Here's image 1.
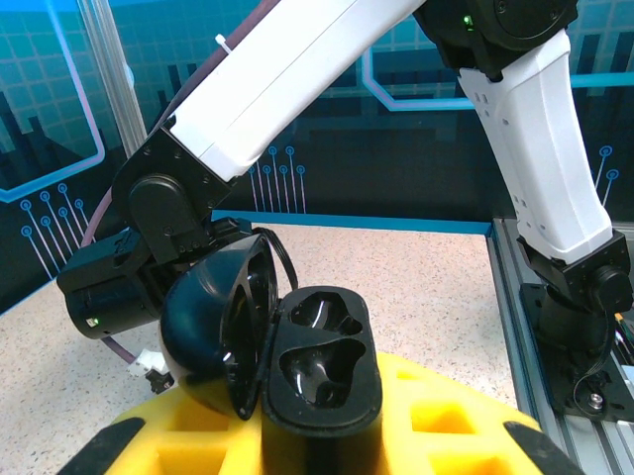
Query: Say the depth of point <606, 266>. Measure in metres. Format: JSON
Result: {"answer_m": 0.339}
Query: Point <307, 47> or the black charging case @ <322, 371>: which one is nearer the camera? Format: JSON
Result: {"answer": "black charging case @ <322, 371>"}
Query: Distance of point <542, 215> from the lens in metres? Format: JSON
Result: {"answer_m": 0.323}
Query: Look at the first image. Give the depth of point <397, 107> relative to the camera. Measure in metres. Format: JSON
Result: {"answer_m": 0.663}
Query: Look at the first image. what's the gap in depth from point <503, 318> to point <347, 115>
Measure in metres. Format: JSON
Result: {"answer_m": 0.216}
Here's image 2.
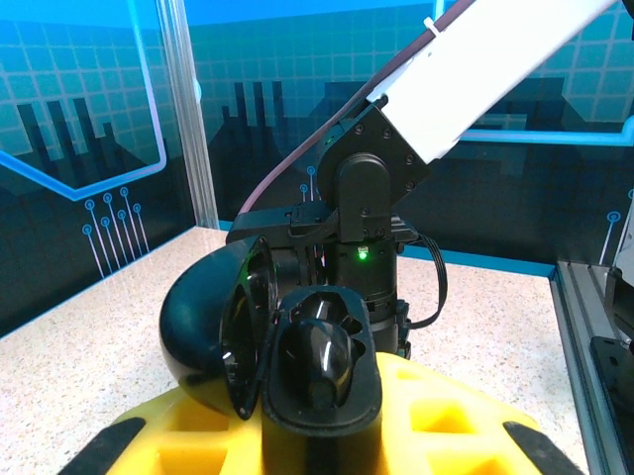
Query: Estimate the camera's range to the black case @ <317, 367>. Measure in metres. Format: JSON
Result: {"answer_m": 0.058}
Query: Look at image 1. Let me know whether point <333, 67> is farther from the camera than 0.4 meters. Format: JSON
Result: {"answer": false}
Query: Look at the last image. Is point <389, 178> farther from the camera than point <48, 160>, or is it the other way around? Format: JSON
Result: {"answer": "point <48, 160>"}
